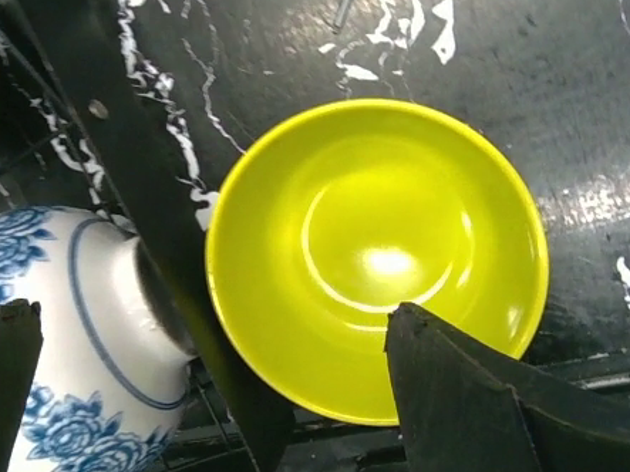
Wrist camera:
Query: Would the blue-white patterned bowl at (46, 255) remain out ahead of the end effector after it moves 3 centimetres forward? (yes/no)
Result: Yes
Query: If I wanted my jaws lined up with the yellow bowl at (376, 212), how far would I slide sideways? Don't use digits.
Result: Right by six centimetres
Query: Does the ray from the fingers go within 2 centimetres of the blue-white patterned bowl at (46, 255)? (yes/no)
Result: No
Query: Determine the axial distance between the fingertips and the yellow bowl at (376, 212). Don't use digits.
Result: Eight centimetres
